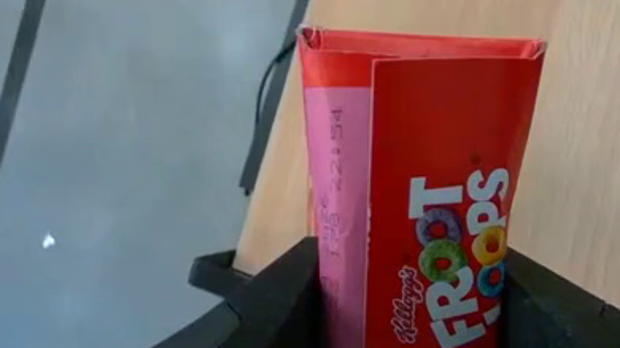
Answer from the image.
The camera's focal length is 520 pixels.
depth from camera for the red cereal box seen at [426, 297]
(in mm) The camera is 78 mm from the red cereal box seen at [426, 297].
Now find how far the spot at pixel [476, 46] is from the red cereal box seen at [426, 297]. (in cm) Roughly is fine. It's about 4 cm.
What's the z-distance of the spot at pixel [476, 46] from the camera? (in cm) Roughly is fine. It's about 8 cm away.
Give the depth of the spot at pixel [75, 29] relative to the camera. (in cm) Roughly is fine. About 159 cm.
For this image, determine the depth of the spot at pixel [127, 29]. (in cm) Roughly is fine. About 153 cm.
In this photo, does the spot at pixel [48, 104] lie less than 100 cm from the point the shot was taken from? no
